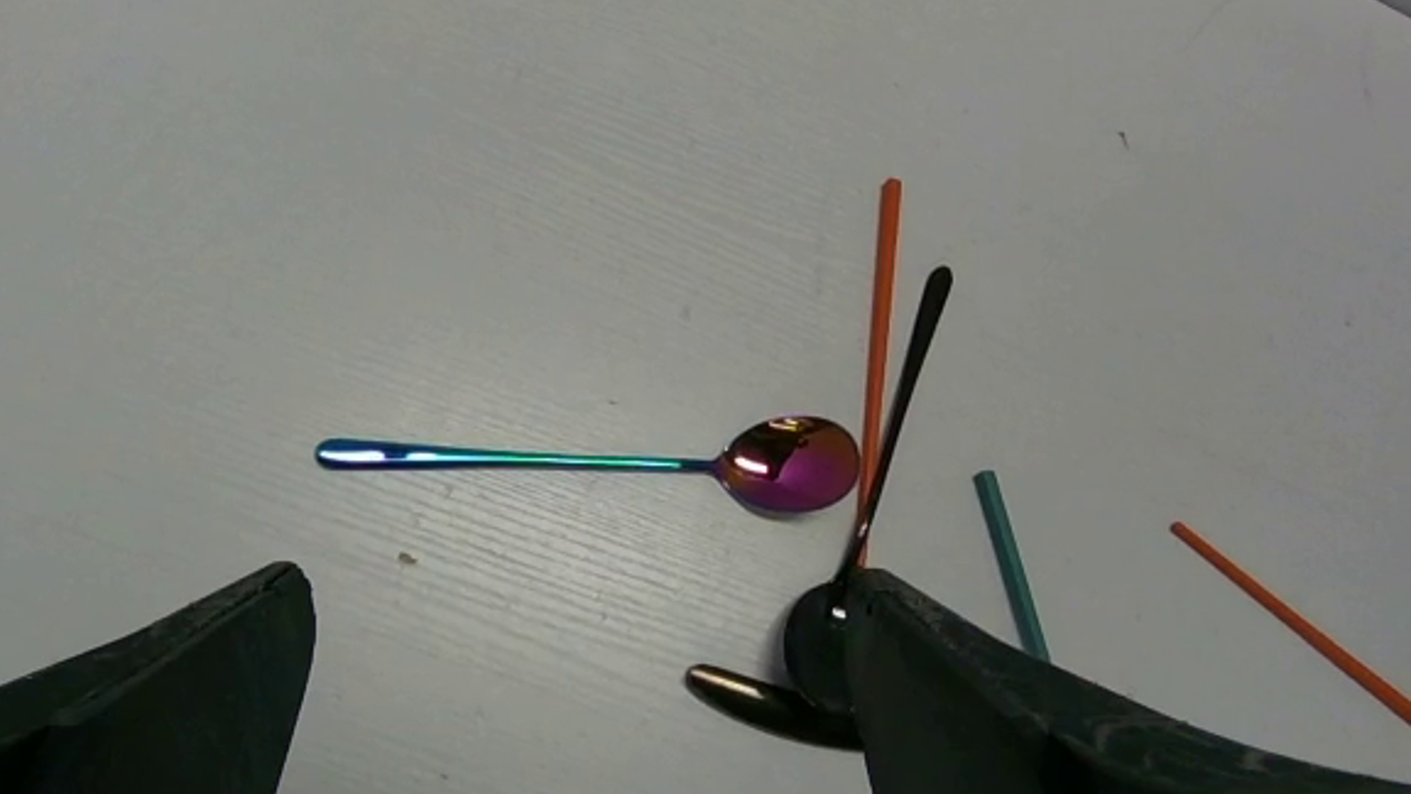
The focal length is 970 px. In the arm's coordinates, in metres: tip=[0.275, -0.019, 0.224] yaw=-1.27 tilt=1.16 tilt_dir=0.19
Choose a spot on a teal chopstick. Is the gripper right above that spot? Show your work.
Teal chopstick: pixel (988, 493)
Where the gripper would land: (441, 674)
Gap right in the picture: about 0.228 m
Gap up in the picture: about 0.081 m
Picture right, in the arm's axes = (cos(yaw), sin(yaw)) = (cos(-1.27), sin(-1.27)) = (0.296, -0.955)
Picture up, in the arm's axes = (-sin(yaw), cos(yaw)) = (0.955, 0.296)
Move = gap right * picture right + gap up * picture up = 0.228 * (0.296, -0.955) + 0.081 * (0.955, 0.296) = (0.145, -0.194) m
New position = tip + move = (0.275, -0.019) + (0.145, -0.194) = (0.420, -0.213) m
Distance to move = sqrt(0.145^2 + (-0.194)^2) = 0.242 m
Lined up (within 0.02 m)? 0.242 >= 0.02, so no
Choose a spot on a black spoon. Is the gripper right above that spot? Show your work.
Black spoon: pixel (809, 714)
Where the gripper would land: (441, 674)
Gap right in the picture: about 0.142 m
Gap up in the picture: about -0.013 m
Picture right, in the arm's axes = (cos(yaw), sin(yaw)) = (cos(-1.27), sin(-1.27)) = (0.296, -0.955)
Picture up, in the arm's axes = (-sin(yaw), cos(yaw)) = (0.955, 0.296)
Move = gap right * picture right + gap up * picture up = 0.142 * (0.296, -0.955) + (-0.013) * (0.955, 0.296) = (0.030, -0.139) m
New position = tip + move = (0.275, -0.019) + (0.030, -0.139) = (0.305, -0.158) m
Distance to move = sqrt(0.030^2 + (-0.139)^2) = 0.142 m
Lined up (within 0.02 m)? 0.142 >= 0.02, so no
